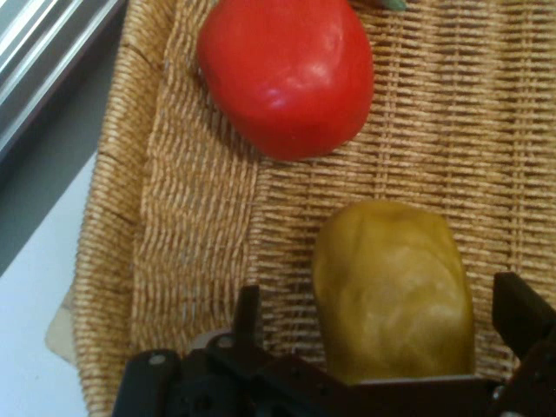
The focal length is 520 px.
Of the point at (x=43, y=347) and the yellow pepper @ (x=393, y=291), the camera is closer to the yellow pepper @ (x=393, y=291).
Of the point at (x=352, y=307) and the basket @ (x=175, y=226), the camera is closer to the point at (x=352, y=307).
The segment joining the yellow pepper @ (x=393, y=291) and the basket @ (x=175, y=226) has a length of 9.5 cm.
